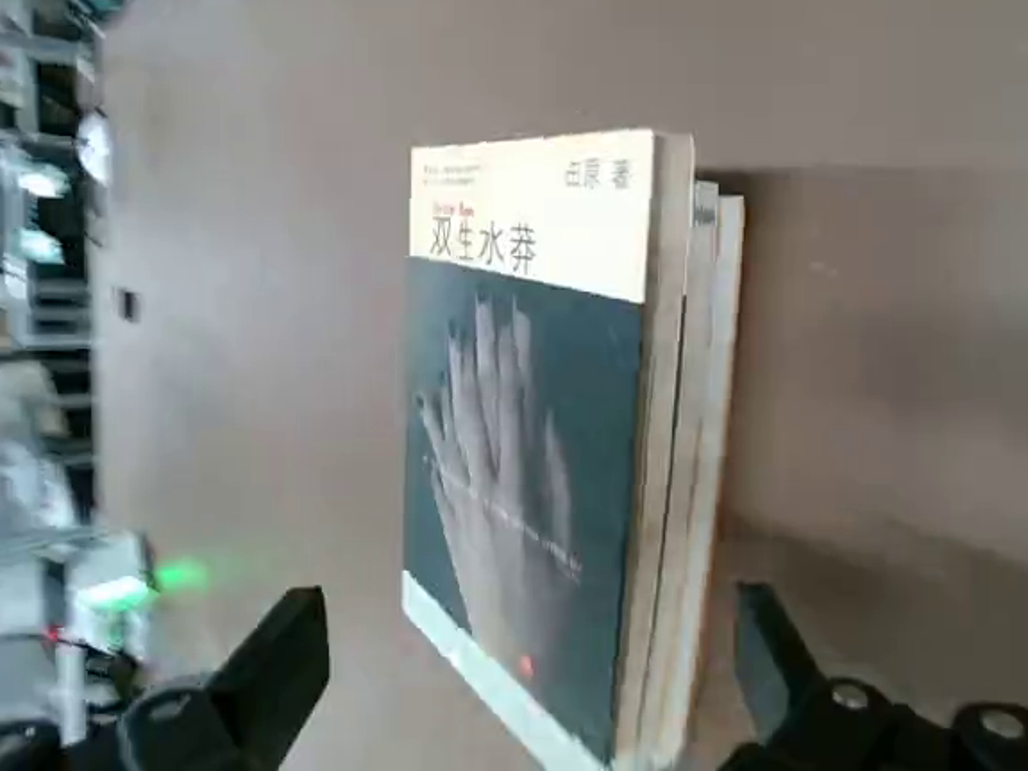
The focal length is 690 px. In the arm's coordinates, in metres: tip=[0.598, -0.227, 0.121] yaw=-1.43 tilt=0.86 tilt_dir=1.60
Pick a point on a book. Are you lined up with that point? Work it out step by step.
Book: pixel (574, 274)
Going straight down, the gripper lands at: (818, 497)
Offset right in the picture ≈ -0.050 m
Offset up in the picture ≈ 0.076 m
Picture right, in the arm's axes = (cos(yaw), sin(yaw)) = (cos(-1.43), sin(-1.43)) = (0.140, -0.990)
Picture up, in the arm's axes = (-sin(yaw), cos(yaw)) = (0.990, 0.140)
Move = offset right × picture right + offset up × picture up = -0.050 × (0.140, -0.990) + 0.076 × (0.990, 0.140) = (0.068, 0.060) m
Target = tip + move = (0.598, -0.227) + (0.068, 0.060) = (0.666, -0.167) m
Length of the move = √(0.068² + 0.060²) = 0.091 m
Lined up (within 0.02 m)? 0.091 ≥ 0.02, so no
